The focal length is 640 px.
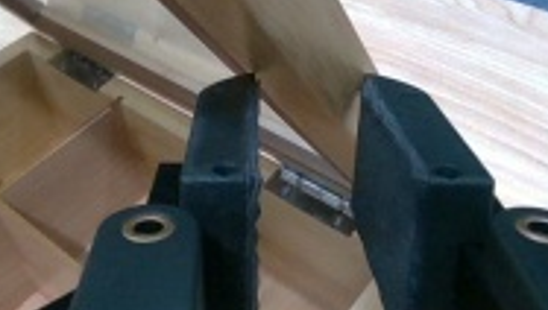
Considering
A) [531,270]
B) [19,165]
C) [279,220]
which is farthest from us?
[19,165]

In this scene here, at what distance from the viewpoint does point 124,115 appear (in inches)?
11.31

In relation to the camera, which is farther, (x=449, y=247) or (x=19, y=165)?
(x=19, y=165)

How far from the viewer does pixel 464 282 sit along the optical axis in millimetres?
79

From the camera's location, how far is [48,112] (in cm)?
33.6

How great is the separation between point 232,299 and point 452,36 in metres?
0.378

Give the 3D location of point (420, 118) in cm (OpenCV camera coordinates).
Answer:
(2.1, -0.5, 9.1)

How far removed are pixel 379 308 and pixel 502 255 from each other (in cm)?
14.3

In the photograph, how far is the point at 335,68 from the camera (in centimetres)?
12.0

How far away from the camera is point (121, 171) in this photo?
0.304m

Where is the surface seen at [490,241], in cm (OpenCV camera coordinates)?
(2.4, 0.9, 7.3)

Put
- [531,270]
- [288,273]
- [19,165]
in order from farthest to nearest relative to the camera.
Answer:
1. [19,165]
2. [288,273]
3. [531,270]

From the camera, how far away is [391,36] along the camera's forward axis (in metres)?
0.427

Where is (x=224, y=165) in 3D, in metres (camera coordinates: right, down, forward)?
(-0.006, 0.001, 0.078)

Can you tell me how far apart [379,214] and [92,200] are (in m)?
0.228

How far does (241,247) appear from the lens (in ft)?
0.255

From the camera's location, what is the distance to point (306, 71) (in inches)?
4.23

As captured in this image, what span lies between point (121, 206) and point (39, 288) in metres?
0.054

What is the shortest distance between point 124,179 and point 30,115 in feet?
0.224

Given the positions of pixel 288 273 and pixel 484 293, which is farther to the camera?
pixel 288 273

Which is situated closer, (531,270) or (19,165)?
(531,270)

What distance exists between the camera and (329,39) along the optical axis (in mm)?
113

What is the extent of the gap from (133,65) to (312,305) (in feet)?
0.433
